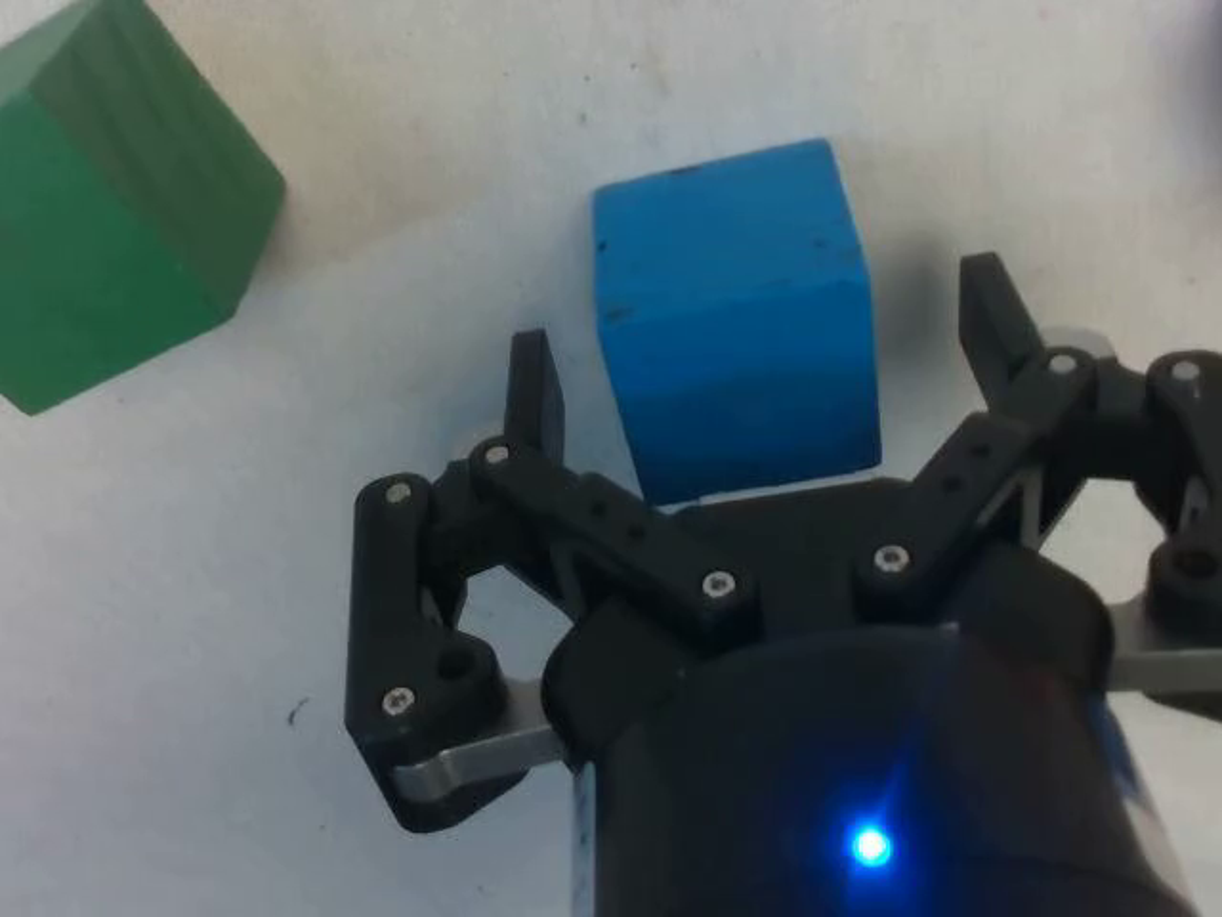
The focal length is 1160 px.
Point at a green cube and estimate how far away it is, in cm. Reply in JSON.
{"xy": [142, 195], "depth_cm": 19.4}
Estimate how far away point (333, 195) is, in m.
0.246
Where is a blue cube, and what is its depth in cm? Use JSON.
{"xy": [732, 281], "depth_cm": 20.9}
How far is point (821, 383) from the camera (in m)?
0.218
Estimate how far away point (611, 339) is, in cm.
21.0
